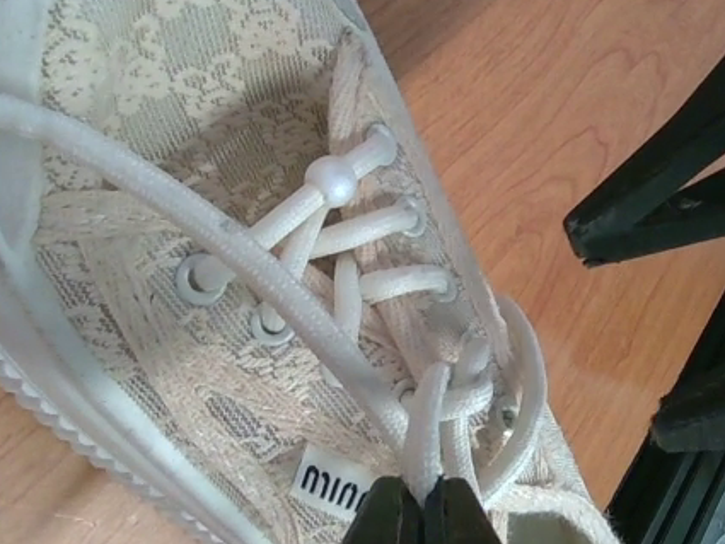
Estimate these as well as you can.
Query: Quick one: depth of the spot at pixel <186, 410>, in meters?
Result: 0.119
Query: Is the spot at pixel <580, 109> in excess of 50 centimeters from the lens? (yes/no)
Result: No.
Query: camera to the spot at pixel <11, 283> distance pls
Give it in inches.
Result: 4.2
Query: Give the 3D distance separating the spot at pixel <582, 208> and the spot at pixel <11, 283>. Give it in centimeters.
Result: 11.0
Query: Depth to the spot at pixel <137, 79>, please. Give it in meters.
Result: 0.120
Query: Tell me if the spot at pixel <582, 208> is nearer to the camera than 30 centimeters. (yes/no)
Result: Yes.
